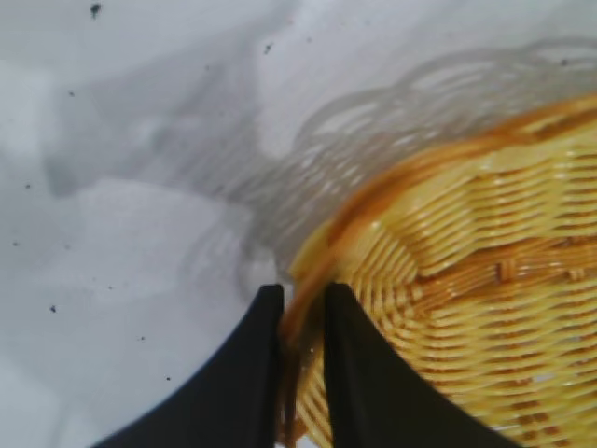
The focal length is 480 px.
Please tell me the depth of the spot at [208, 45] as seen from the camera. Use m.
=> About 0.124 m.
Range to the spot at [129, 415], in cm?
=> About 17.3 cm.
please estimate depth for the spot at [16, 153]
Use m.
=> About 0.131 m.
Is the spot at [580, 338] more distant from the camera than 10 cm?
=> Yes.
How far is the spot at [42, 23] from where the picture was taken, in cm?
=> About 11.9 cm.
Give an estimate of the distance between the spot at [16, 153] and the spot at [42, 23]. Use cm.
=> About 3.5 cm.
